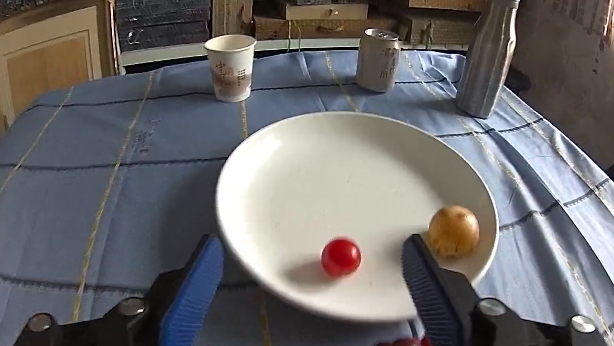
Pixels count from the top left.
Would the can at 377,46 slide through a gap that the red tomato at 341,256 only barely fits through? no
Asked which side of the can at 377,46 the silver bottle at 490,56 is on, which answer would be a lie, right or left? left
After releasing the paper cup at 229,53, which way in the camera image should the wrist move to get to the red tomato at 341,256, right or left? right
Picture this frame reflected across its vertical center line. On which side of the paper cup at 229,53, left or right, does the silver bottle at 490,56 land? left
Sorting the paper cup at 229,53 and the red tomato at 341,256 by pixel row counted from the top, largest first, which ends up first in the list: the red tomato at 341,256 or the paper cup at 229,53? the red tomato
